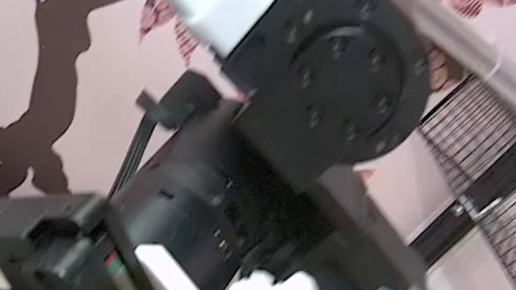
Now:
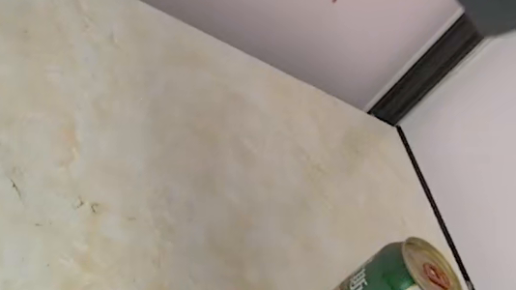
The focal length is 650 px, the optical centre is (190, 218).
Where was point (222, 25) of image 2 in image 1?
hidden
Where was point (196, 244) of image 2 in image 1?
out of view
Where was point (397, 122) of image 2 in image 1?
out of view
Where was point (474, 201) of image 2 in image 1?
out of view
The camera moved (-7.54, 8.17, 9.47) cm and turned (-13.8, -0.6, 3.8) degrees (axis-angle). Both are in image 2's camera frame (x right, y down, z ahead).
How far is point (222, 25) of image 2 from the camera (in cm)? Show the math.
In image 1: hidden, so can't triangulate
Depth ≈ 80.2 cm
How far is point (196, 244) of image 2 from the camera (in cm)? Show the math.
In image 1: out of view, so can't triangulate
Depth ≈ 51.0 cm
